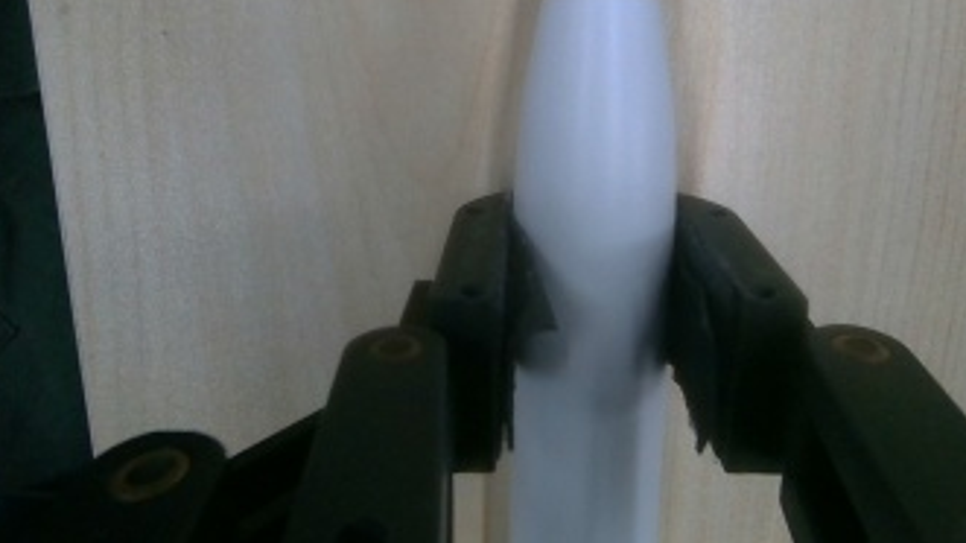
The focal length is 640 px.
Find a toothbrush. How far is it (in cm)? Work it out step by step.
Location: (596, 159)
Opposite edges: (514, 200), (672, 202)
Size in the image = √((672 - 514)² + (202 - 200)²) = 158 px
Real size ≈ 2.1 cm
Depth = focal length · real size / size in the image = 640 · 2.1 / 158 = 8.5 cm
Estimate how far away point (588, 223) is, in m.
0.083
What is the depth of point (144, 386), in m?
0.115
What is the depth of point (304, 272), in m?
0.110
